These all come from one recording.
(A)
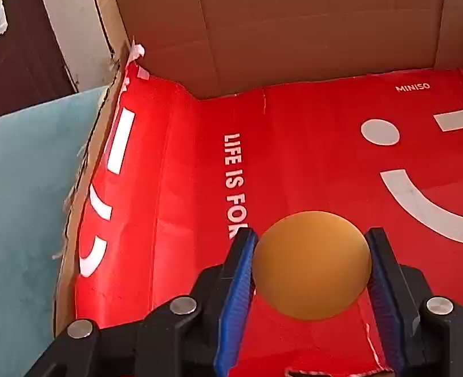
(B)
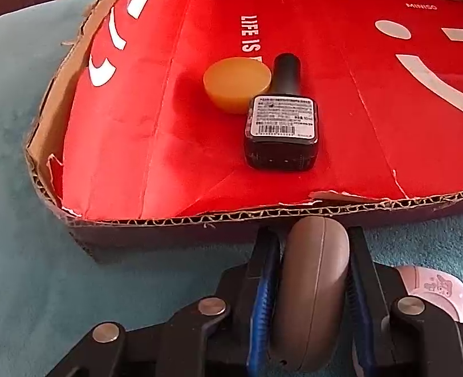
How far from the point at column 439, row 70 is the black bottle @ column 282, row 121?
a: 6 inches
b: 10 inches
a
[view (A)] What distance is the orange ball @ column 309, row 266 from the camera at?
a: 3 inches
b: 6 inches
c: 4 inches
c
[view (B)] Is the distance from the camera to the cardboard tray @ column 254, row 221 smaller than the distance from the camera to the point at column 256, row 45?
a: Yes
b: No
a
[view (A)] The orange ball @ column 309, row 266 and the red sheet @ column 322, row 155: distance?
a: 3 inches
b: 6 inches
b
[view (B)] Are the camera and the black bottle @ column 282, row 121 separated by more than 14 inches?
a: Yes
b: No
b
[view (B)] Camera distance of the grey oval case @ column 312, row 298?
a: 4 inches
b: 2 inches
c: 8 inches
a
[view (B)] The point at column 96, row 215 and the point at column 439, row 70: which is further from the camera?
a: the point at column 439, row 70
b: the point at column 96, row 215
a
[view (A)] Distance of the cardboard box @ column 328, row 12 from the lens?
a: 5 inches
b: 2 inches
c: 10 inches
c
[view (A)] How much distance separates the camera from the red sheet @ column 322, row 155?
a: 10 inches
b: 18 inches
a
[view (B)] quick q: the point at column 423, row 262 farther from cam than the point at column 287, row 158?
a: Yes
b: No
b
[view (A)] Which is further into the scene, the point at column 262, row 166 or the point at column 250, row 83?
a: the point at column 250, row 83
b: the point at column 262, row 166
a
